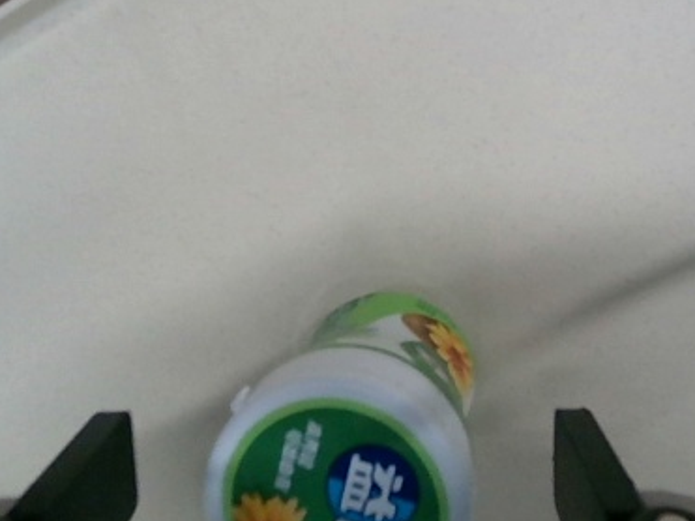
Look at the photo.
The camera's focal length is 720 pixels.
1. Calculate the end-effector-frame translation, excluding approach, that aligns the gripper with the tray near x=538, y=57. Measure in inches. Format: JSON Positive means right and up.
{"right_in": 2, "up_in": 3}
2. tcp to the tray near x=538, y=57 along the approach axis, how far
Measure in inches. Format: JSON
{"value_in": 3}
